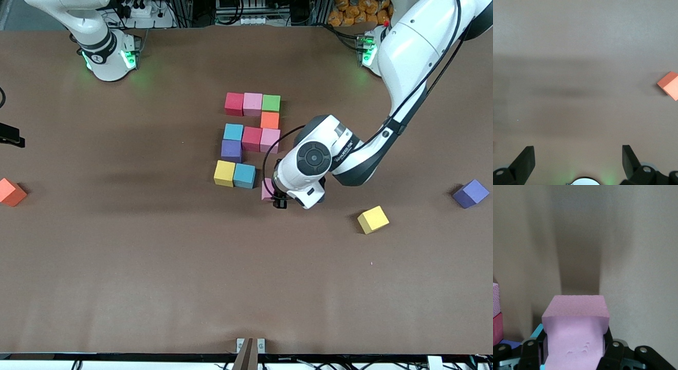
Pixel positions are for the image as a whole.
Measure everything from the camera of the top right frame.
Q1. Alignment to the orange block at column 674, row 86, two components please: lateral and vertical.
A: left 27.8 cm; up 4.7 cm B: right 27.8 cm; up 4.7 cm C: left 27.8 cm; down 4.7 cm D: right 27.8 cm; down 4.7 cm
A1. B

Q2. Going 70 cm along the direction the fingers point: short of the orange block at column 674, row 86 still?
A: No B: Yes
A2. A

